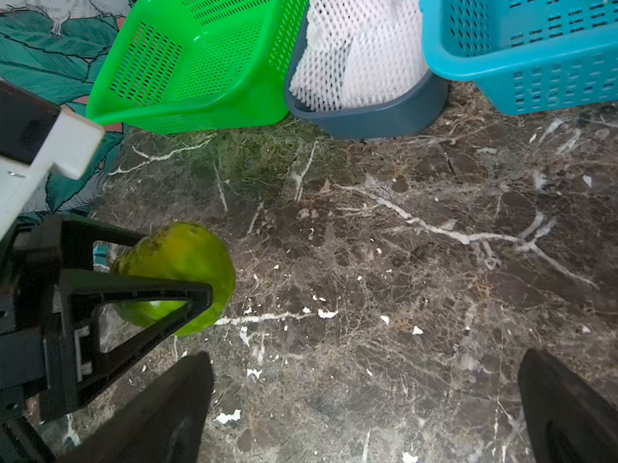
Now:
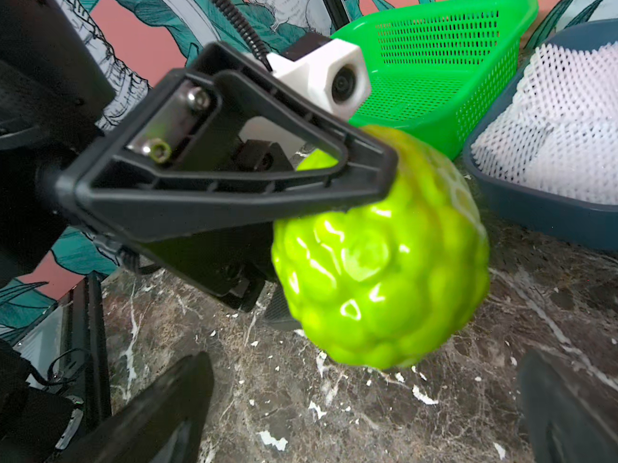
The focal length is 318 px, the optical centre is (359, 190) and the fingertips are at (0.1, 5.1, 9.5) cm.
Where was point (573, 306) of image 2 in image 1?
[407, 187]
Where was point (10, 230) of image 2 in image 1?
out of view
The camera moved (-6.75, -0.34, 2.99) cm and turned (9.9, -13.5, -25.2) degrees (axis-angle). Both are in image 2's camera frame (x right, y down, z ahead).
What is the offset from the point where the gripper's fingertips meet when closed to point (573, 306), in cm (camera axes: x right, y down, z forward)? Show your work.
In image 1: (407, 187)
Lens distortion: small
With the camera's turn undone = (407, 187) rotated by (-9.9, 13.5, 25.2) degrees = (471, 282)
Disparity in x = 471 - 573 = -102 px
Pixels from centre = 471 - 359 = 112 px
Depth = (focal length · move right - pixels from centre · move ahead) / disparity = (318 · (-6.75) - 112 · 2.99) / (-102) = (-2146.5 - 334.88) / (-102) = -2481.38 / (-102) = 24.3 cm
Right of the camera ≈ 16.4 cm
Down from the camera ≈ 8.3 cm
From the fingertips = (right, down, depth) - fingertips = (16.4, 8.3, 24.3) - (0.1, 5.1, 9.5) = (16.3, 3.2, 14.8) cm
Between the fingers? no
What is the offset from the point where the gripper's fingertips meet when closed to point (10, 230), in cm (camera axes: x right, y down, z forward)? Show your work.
In image 1: out of view, so can't triangulate
Depth ≈ 15.2 cm
Right of the camera ≈ -16.8 cm
Down from the camera ≈ 1.8 cm
From the fingertips = (right, down, depth) - fingertips = (-16.8, 1.8, 15.2) - (0.1, 5.1, 9.5) = (-16.9, -3.3, 5.7) cm
Between the fingers? no
